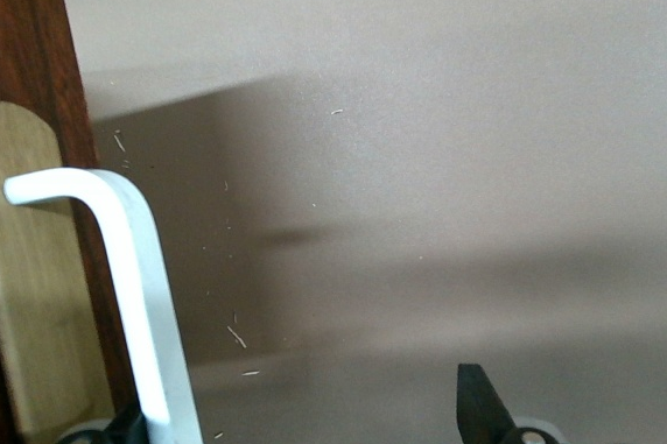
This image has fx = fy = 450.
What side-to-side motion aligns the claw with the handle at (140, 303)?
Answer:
About 0.043 m left, I think.
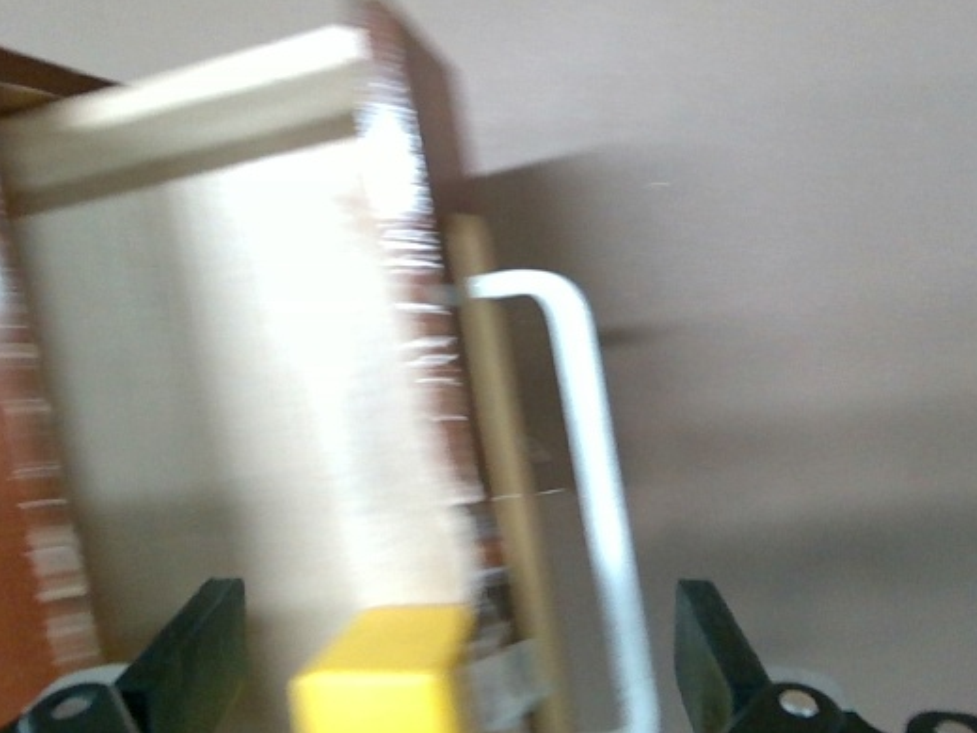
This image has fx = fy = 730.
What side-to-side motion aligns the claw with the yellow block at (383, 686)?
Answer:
About 0.029 m left, I think.
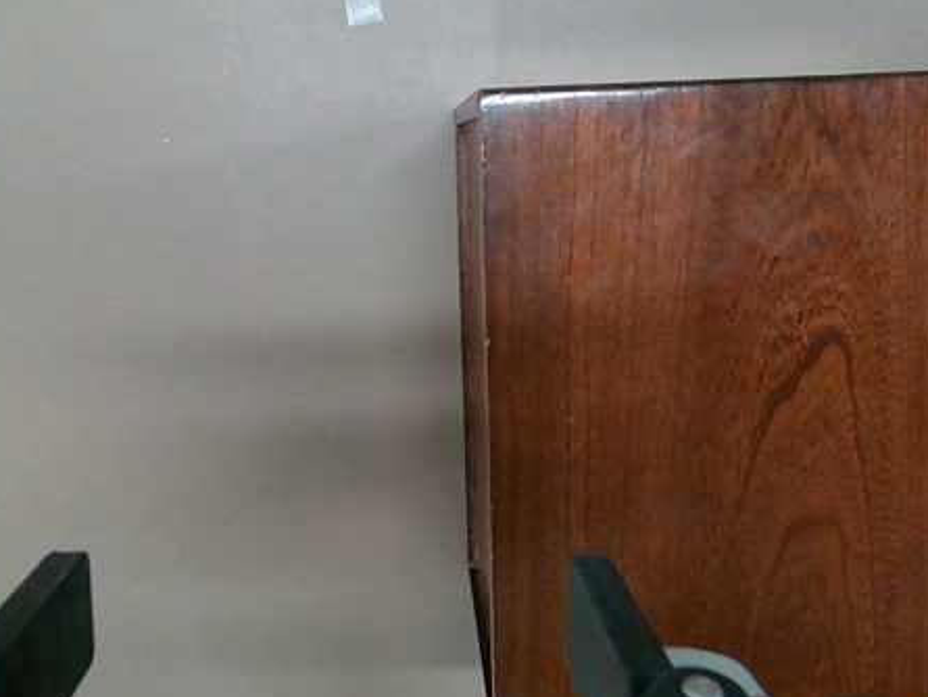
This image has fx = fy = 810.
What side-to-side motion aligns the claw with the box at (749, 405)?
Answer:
About 0.179 m right, I think.
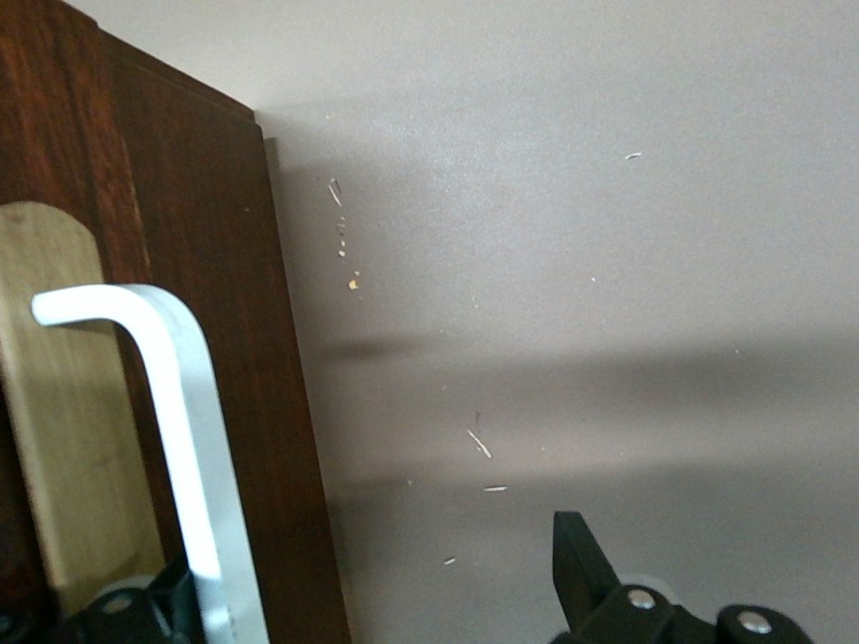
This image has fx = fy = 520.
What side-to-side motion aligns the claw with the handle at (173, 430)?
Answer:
About 0.046 m left, I think.
